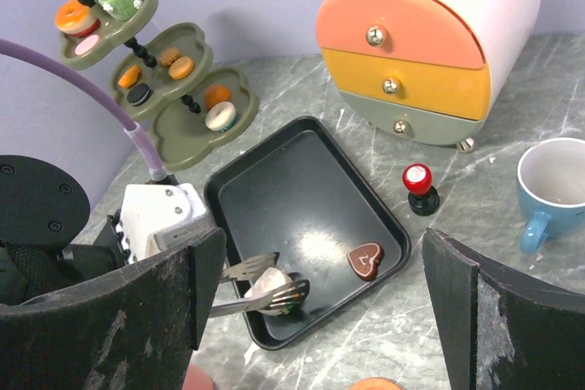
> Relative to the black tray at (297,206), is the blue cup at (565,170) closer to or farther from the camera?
closer
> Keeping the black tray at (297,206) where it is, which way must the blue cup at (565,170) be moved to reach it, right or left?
left
